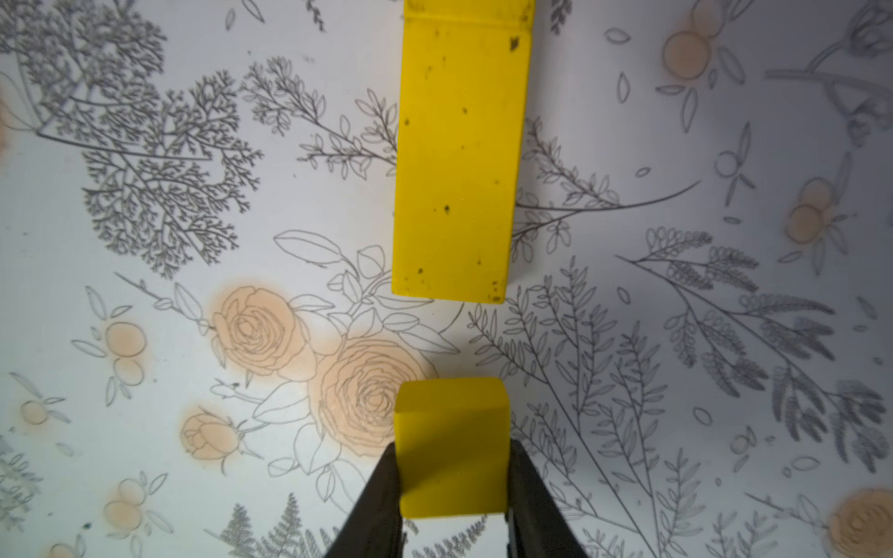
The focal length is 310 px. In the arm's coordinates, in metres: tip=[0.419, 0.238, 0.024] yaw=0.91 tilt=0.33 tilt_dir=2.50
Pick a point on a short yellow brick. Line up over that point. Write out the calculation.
Short yellow brick: at (451, 463)
Where the gripper would land: (452, 459)
Error right in the image ≈ 0.000 m
Error up in the image ≈ 0.008 m
Image right, in the arm's axes = (cos(yaw), sin(yaw)) = (cos(0.91), sin(0.91)) = (0.614, 0.790)
Image up, in the arm's axes = (-sin(yaw), cos(yaw)) = (-0.790, 0.614)
Move = error right * image right + error up * image up = 0.000 * (0.614, 0.790) + 0.008 * (-0.790, 0.614) = (-0.006, 0.005) m
Goal = tip + move = (0.419, 0.238) + (-0.006, 0.005) = (0.413, 0.243) m
Distance to move = sqrt((-0.006)^2 + 0.005^2) = 0.008 m
Lined up before the move (within 0.02 m)? 0.008 < 0.02, so yes
